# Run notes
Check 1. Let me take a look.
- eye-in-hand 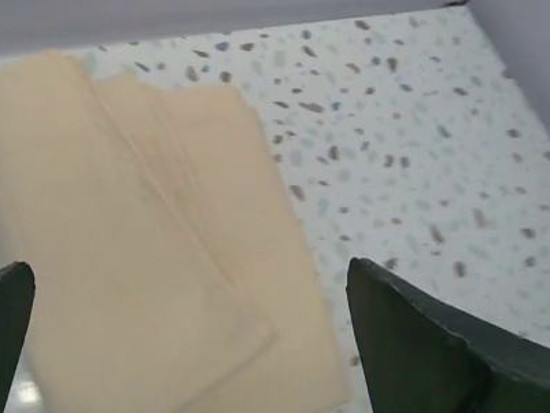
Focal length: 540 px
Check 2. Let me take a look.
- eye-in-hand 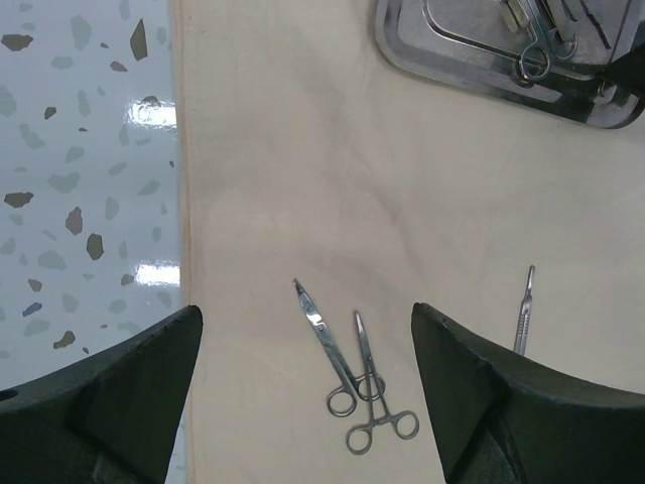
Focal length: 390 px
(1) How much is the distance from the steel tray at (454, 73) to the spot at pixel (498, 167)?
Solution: 8.6 cm
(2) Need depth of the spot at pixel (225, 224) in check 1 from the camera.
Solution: 51.0 cm
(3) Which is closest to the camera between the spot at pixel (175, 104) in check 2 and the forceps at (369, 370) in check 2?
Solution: the spot at pixel (175, 104) in check 2
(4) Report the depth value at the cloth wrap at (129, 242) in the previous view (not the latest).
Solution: 43.3 cm
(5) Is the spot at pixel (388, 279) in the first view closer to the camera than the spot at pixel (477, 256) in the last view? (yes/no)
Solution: yes
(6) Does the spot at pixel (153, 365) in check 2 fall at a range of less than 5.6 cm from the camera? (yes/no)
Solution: no
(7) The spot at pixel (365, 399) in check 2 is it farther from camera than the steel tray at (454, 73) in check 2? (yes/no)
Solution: yes
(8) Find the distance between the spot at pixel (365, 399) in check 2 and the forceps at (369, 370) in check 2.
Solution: 2.9 cm
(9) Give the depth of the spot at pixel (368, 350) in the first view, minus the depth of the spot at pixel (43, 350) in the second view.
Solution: -17.3 cm
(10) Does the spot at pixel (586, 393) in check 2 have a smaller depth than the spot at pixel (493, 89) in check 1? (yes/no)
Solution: yes
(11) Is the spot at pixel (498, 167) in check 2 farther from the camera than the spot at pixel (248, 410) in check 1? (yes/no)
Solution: no
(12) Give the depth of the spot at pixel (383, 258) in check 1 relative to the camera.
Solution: 57.8 cm
